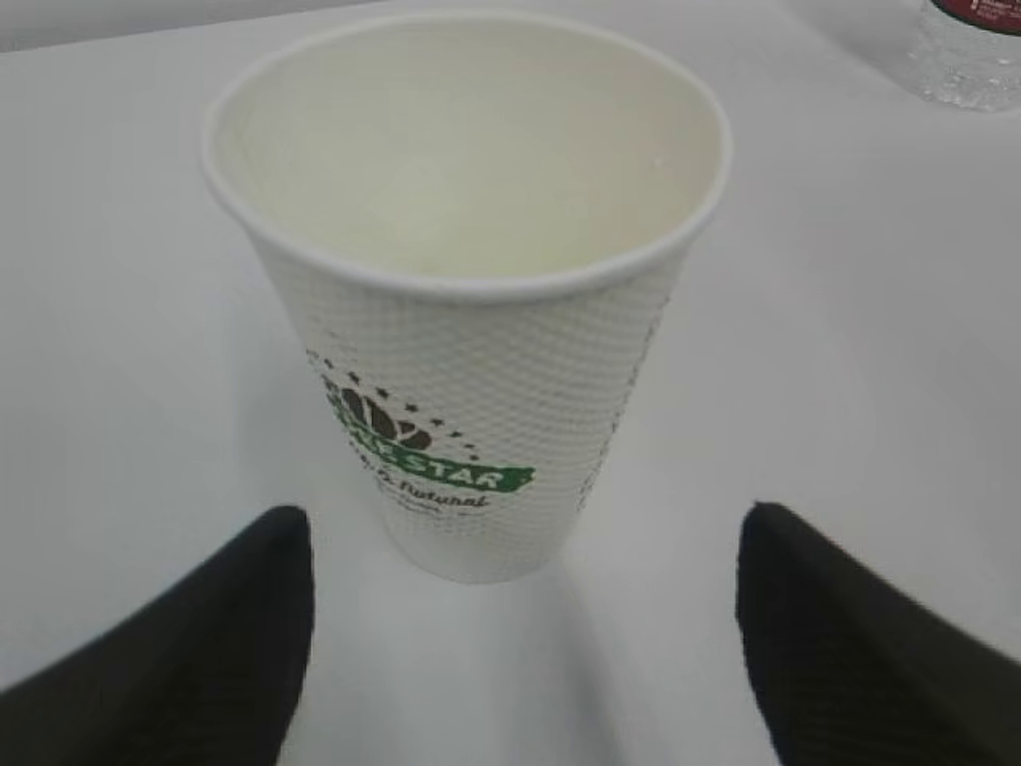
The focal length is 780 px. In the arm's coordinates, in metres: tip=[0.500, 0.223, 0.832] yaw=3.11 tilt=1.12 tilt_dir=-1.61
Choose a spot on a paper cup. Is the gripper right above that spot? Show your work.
Paper cup: at (474, 302)
Going straight down, the gripper lands at: (513, 741)
Offset right in the image ≈ -0.009 m
Offset up in the image ≈ 0.022 m
Image right, in the arm's axes = (cos(yaw), sin(yaw)) = (cos(3.11), sin(3.11)) = (-1.000, 0.032)
Image up, in the arm's axes = (-sin(yaw), cos(yaw)) = (-0.032, -1.000)
Move = offset right · image right + offset up · image up = -0.009 · (-1.000, 0.032) + 0.022 · (-0.032, -1.000) = (0.008, -0.022) m
Target = tip + move = (0.500, 0.223) + (0.008, -0.022) = (0.508, 0.201) m
Distance to move = √(0.008² + (-0.022)²) = 0.023 m
Lined up (within 0.02 m)? 0.023 ≥ 0.02, so no
